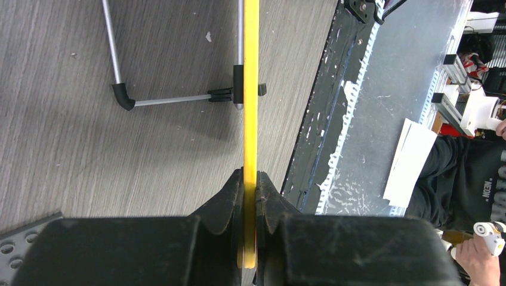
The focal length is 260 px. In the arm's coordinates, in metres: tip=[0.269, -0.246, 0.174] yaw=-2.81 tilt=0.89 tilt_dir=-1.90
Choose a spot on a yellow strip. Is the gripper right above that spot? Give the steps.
Yellow strip: at (250, 77)
Going straight down, the gripper lands at: (159, 135)
Gap right in the picture ≈ -0.021 m, after correcting for the viewing angle (in raw pixels, the point is right of the landing spot)
Gap up in the picture ≈ 0.053 m
Picture right, in the arm's axes = (cos(yaw), sin(yaw)) = (cos(-2.81), sin(-2.81)) = (-0.946, -0.326)
Picture up, in the arm's axes = (-sin(yaw), cos(yaw)) = (0.326, -0.946)
Move = gap right * picture right + gap up * picture up = -0.021 * (-0.946, -0.326) + 0.053 * (0.326, -0.946) = (0.037, -0.043) m
Target = tip + move = (0.269, -0.246) + (0.037, -0.043) = (0.306, -0.289) m
Length of the move = sqrt(0.037^2 + (-0.043)^2) = 0.057 m
Lined up (within 0.02 m)? 0.057 >= 0.02, so no
